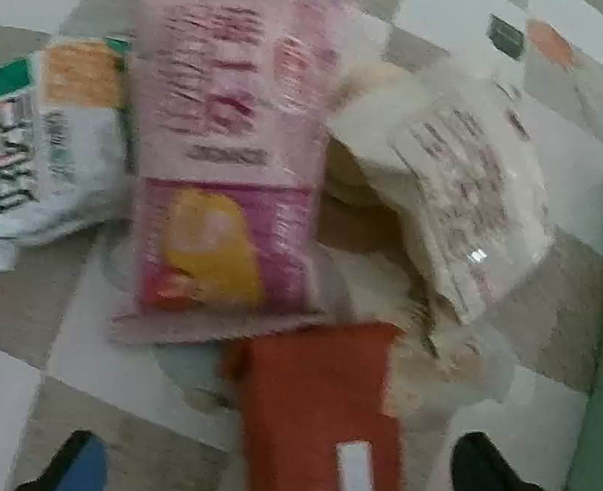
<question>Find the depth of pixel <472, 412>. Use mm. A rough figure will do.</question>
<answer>142</answer>
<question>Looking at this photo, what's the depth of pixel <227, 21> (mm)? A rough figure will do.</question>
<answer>100</answer>
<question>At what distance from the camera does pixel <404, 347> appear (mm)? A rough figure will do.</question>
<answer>145</answer>
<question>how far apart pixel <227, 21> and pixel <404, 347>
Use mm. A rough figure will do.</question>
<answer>111</answer>
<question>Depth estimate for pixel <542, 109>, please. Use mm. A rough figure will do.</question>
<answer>186</answer>
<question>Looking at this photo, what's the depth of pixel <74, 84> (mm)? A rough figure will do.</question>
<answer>124</answer>
